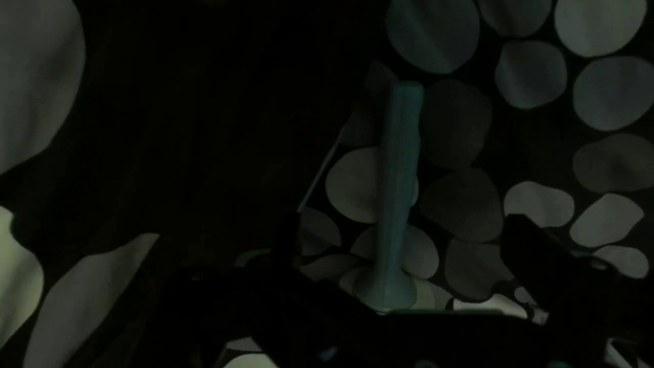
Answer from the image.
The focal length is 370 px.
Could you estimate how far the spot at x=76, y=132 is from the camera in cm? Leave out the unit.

17.5

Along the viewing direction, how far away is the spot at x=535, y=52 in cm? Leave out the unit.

20.3

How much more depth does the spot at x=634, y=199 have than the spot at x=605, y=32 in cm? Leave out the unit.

4.0

